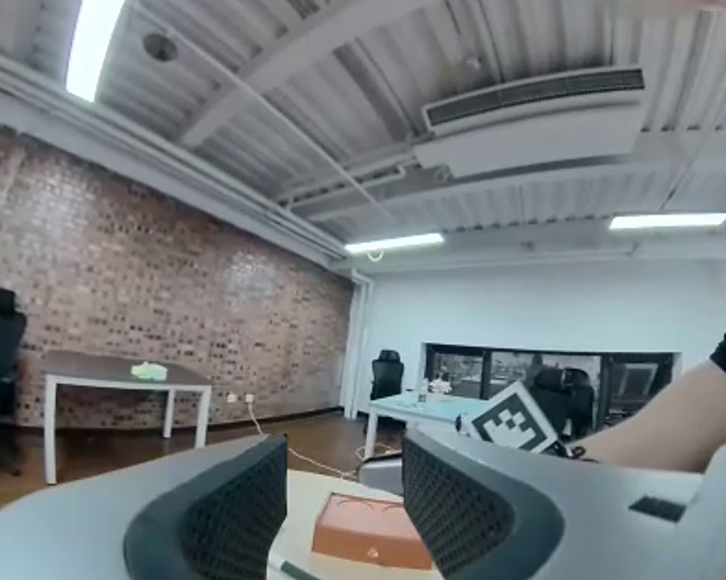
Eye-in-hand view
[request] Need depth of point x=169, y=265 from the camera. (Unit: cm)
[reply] 233.4
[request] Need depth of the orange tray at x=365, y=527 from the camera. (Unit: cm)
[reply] 45.7
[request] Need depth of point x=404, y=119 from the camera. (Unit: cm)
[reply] 201.1
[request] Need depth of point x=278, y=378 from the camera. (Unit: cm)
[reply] 353.0
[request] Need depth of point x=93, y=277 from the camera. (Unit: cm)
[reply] 173.7
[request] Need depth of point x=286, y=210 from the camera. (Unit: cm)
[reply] 302.0
